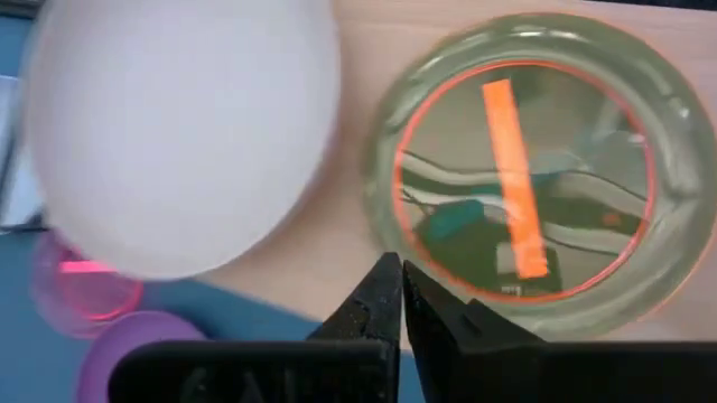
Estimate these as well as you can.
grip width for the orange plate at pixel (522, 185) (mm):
13
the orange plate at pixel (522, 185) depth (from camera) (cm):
17.7
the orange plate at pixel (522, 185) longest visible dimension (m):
0.097
